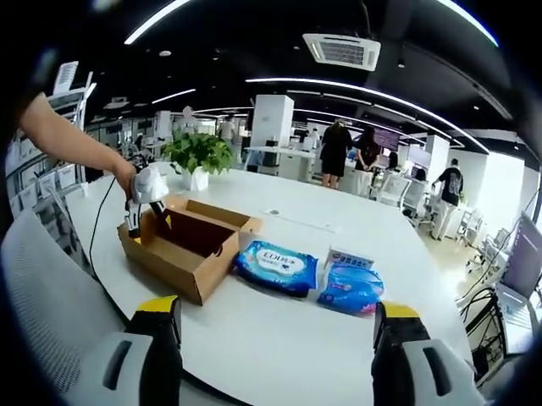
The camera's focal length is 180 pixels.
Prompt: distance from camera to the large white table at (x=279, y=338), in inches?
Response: The large white table at (x=279, y=338) sits about 10.0 in away.

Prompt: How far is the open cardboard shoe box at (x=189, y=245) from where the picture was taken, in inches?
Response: I'd say 17.5 in.

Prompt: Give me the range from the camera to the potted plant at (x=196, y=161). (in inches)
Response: Somewhere near 28.1 in.

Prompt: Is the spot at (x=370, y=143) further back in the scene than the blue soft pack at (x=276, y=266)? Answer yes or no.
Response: yes

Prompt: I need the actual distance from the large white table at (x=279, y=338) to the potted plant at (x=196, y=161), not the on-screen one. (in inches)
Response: I'd say 29.4 in.

